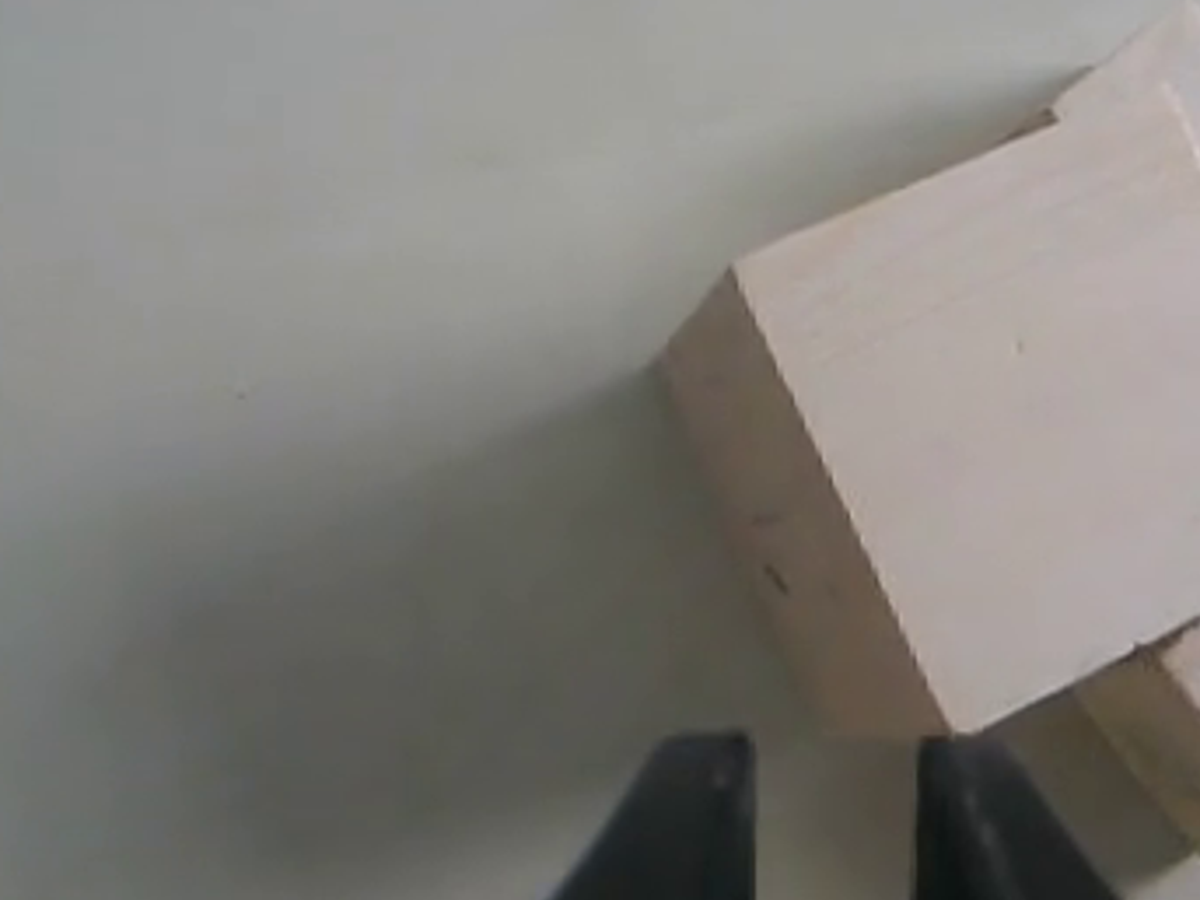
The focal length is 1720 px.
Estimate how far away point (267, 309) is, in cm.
30.8
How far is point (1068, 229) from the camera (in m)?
0.266
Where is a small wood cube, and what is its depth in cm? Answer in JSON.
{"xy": [1009, 428], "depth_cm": 25.8}
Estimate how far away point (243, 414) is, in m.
0.305
